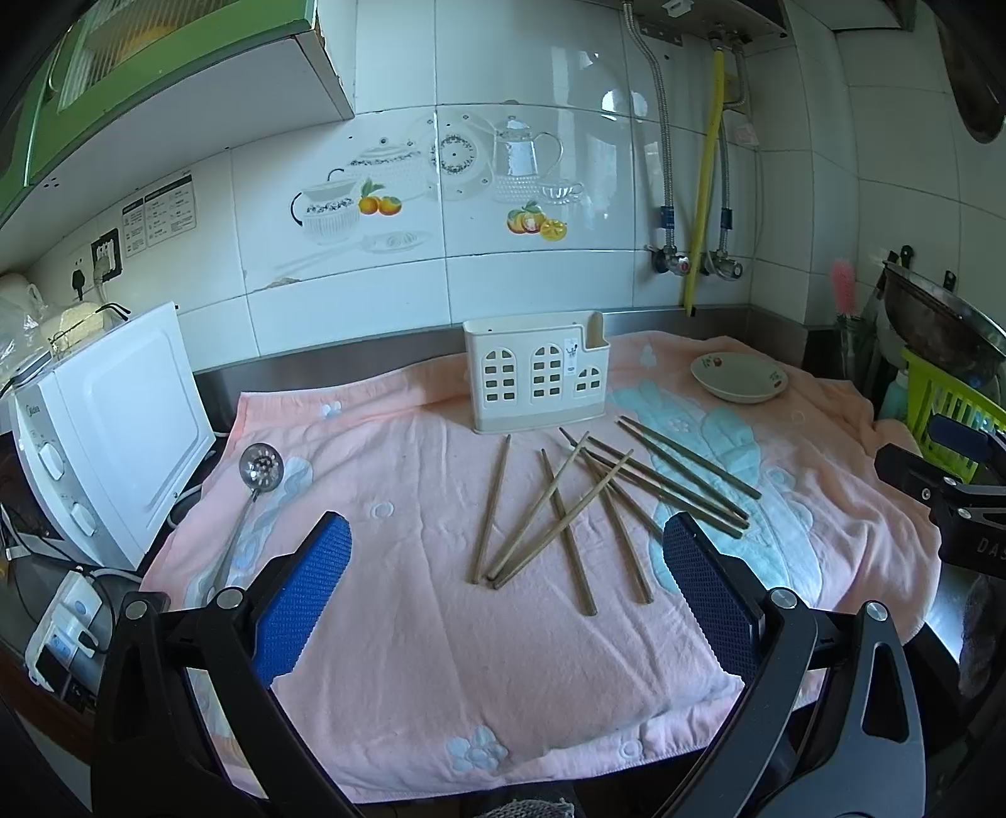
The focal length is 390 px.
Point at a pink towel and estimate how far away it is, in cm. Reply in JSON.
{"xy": [427, 683], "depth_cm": 22.0}
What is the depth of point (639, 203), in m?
0.583
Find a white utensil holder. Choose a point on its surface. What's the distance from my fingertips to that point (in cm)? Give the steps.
Where the fingertips would meet: pixel (506, 507), depth ≈ 13.1 cm
White utensil holder: pixel (536, 370), depth ≈ 49.2 cm
Forward = object depth − fingertip depth = 49.2 − 13.1 = 36.1 cm
Right of the fingertips ≈ 3.7 cm
Down from the fingertips ≈ -8.0 cm
Straight-line distance = √(forward² + right² + down²) = √(36.1² + 3.7² + (-8.0)²) = 37.2 cm
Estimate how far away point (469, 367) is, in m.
0.488
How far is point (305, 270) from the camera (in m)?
0.508
